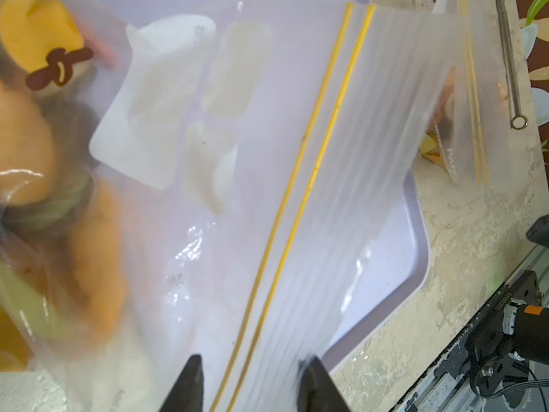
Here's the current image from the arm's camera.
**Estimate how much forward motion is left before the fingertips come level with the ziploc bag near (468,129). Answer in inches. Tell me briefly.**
Approx. 8 inches.

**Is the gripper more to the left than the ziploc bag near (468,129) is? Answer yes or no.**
Yes.

